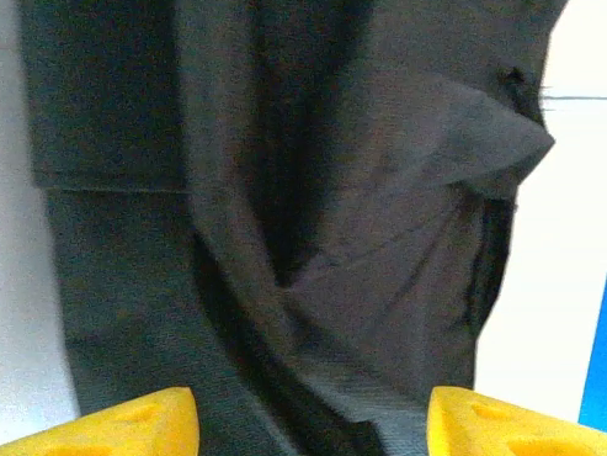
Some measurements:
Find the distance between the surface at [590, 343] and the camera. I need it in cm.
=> 64.8 cm
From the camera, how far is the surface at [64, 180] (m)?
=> 0.134 m
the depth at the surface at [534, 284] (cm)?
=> 69.9 cm
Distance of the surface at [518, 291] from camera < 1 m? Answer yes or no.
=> Yes
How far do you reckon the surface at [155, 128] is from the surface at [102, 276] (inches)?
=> 1.9 in
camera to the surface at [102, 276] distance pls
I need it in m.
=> 0.148 m
